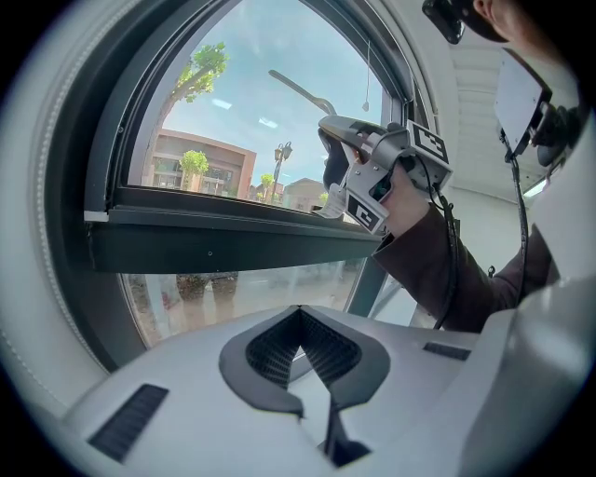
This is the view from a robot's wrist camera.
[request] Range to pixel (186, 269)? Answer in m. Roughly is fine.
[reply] 0.16 metres.
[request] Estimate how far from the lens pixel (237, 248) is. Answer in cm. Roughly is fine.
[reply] 20 centimetres.
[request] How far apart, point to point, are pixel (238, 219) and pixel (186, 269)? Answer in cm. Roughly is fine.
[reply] 10 centimetres.
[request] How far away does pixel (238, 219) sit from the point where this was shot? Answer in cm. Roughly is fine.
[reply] 18 centimetres.
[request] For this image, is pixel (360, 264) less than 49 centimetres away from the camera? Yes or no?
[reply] No.
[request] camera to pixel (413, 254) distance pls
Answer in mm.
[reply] 141 millimetres.
